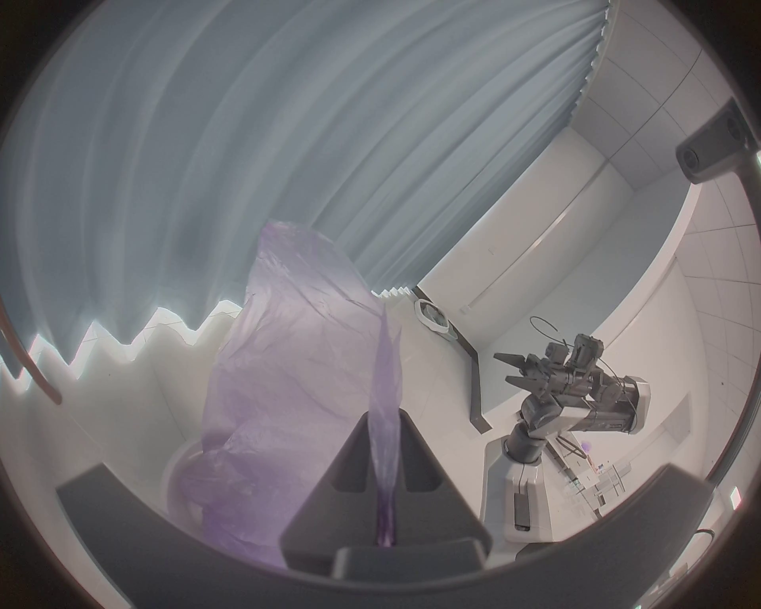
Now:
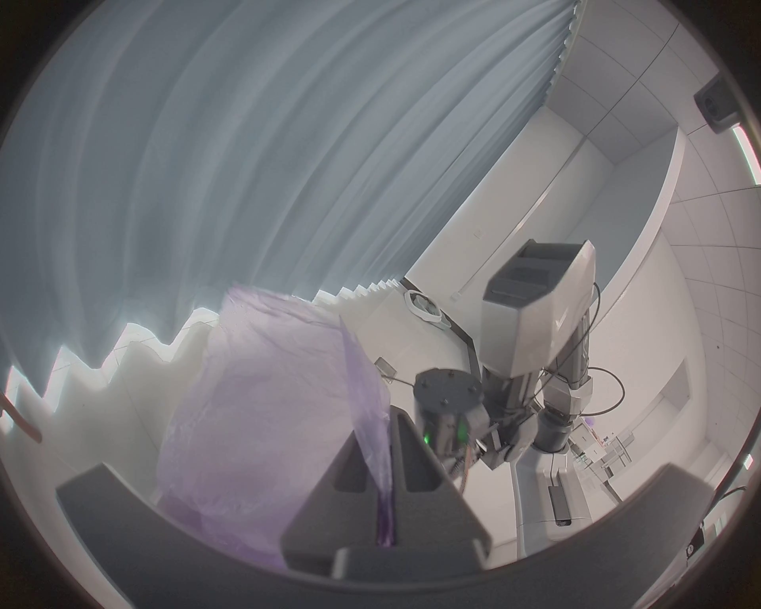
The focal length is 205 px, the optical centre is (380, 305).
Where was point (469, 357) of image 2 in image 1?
[472, 371]
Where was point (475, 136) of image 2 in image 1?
[494, 156]
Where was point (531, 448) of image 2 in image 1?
[504, 457]
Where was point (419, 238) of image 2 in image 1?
[433, 250]
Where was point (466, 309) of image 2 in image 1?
[474, 322]
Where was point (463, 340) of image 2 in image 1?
[468, 353]
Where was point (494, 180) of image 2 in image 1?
[513, 198]
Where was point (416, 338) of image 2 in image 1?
[421, 346]
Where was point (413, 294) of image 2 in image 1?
[423, 303]
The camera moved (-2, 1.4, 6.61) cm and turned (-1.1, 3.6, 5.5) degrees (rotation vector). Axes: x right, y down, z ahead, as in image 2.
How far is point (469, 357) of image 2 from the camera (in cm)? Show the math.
Match in image 1: (472, 371)
Lens distortion: small
Corrected for the turn = (472, 371) rotated by (1.1, -3.6, -5.5) degrees = (462, 357)
Shift in x = 462 - 469 = -7 px, too small to triangulate
Depth ~ 180.6 cm
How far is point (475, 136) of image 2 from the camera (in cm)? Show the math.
Match in image 1: (494, 156)
Lens distortion: too large to triangulate
Depth ~ 89.4 cm
